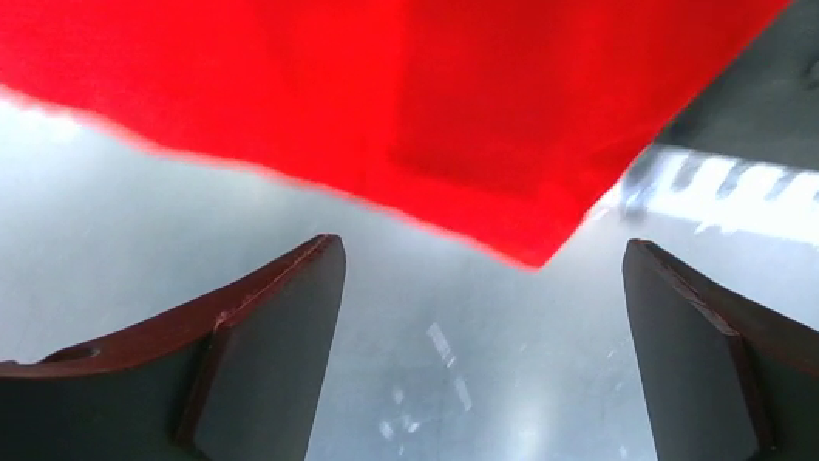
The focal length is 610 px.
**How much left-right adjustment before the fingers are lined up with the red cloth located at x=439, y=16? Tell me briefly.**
0.7 cm to the left or so.

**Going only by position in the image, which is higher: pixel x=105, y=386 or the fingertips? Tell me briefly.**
In the image, the fingertips appear higher than pixel x=105, y=386.

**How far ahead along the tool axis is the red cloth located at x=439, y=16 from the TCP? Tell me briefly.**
It's 1.3 cm.

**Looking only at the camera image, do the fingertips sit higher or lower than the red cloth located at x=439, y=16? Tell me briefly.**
The fingertips are lower in the camera image.

